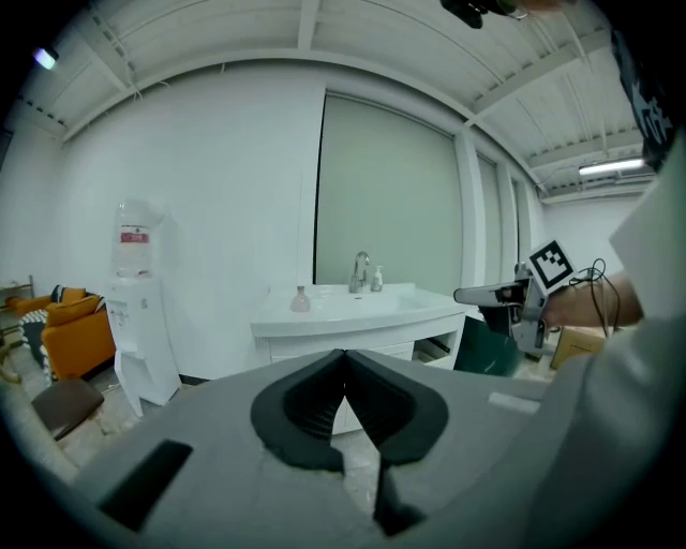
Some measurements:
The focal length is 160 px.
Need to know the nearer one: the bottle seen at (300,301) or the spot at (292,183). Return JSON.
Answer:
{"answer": "bottle seen at (300,301)"}
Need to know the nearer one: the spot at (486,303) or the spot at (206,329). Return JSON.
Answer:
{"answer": "spot at (486,303)"}
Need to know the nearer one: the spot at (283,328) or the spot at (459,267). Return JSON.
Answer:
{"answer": "spot at (283,328)"}
